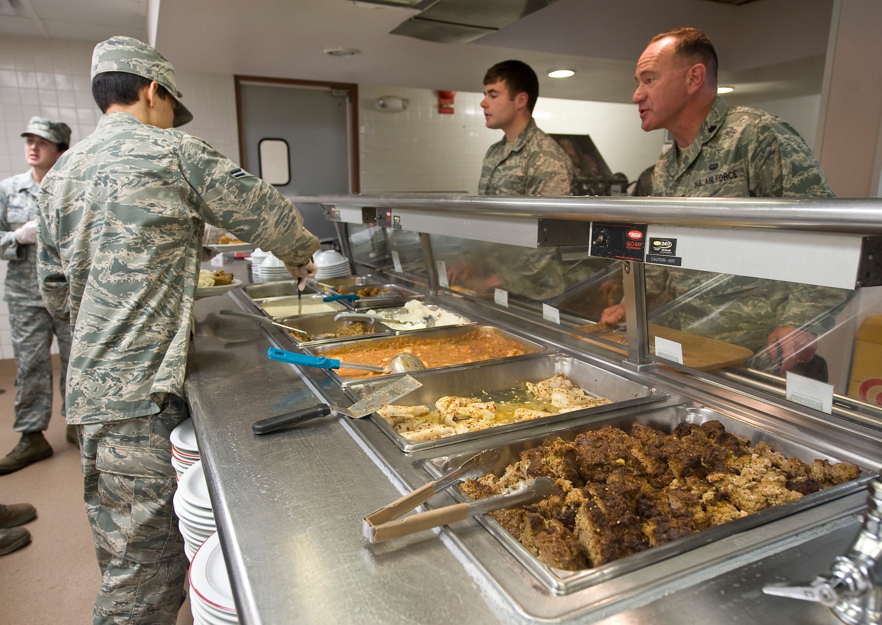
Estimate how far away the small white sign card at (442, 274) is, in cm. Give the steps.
Edges: (440, 260), (444, 287)
Actual size: about 13.3 cm
Size in the image = sqrt((444 - 440)^2 + (287 - 260)^2) = 27 px
Focal length: about 550 px
Depth = focal length * actual size / size in the image = 550 * 13.3 / 27 = 270.9 cm
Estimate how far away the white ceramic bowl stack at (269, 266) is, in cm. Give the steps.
Edges: (252, 275), (291, 275)
Actual size: about 23.9 cm
Size in the image = 291 - 252 = 39 px
Depth = focal length * actual size / size in the image = 550 * 23.9 / 39 = 337.1 cm
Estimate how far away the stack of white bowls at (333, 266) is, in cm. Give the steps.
Edges: (315, 262), (349, 262)
Actual size: about 21.0 cm
Size in the image = 349 - 315 = 34 px
Depth = focal length * actual size / size in the image = 550 * 21.0 / 34 = 339.7 cm
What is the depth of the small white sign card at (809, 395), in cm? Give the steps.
Edges: (786, 385), (832, 400)
Actual size: about 10.4 cm
Size in the image = sqrt((832 - 786)^2 + (400 - 385)^2) = 48 px
Depth = focal length * actual size / size in the image = 550 * 10.4 / 48 = 119.2 cm
